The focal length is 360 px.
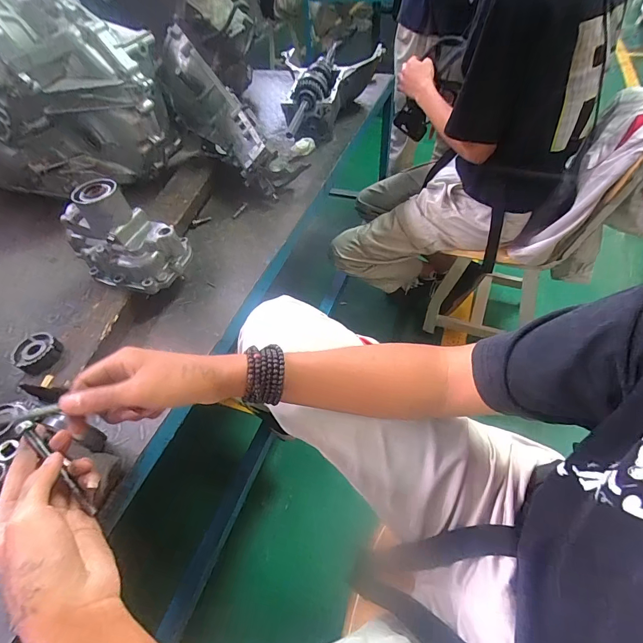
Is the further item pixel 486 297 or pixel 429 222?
pixel 486 297

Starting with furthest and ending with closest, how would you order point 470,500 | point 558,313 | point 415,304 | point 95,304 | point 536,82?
point 415,304 → point 536,82 → point 95,304 → point 470,500 → point 558,313

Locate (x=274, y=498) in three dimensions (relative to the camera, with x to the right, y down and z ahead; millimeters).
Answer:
(-135, 513, 1057)

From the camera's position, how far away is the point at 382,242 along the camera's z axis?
1.06 metres

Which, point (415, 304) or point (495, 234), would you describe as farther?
point (415, 304)

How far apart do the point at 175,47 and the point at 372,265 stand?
0.71 meters

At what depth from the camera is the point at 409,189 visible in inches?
47.78

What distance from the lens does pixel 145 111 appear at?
72.5cm

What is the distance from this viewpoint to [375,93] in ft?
3.67

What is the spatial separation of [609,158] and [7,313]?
1.23m

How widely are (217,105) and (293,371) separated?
0.66 meters

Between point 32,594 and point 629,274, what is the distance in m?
1.77

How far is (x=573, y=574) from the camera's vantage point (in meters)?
0.32

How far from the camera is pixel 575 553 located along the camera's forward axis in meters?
0.32

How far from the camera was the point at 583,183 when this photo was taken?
0.85 meters

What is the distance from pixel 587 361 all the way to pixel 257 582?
0.96 metres

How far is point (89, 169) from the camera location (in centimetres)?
80.7

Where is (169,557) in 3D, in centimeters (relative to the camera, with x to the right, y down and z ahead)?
(-36.1, 56.0, 86.4)

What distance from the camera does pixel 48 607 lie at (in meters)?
0.23

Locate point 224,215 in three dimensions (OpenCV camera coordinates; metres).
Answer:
(-0.207, -0.226, 0.780)

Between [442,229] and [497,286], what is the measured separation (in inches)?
17.53

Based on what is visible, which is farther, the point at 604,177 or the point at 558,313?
the point at 604,177

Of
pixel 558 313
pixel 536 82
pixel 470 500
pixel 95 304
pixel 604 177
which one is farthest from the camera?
pixel 536 82
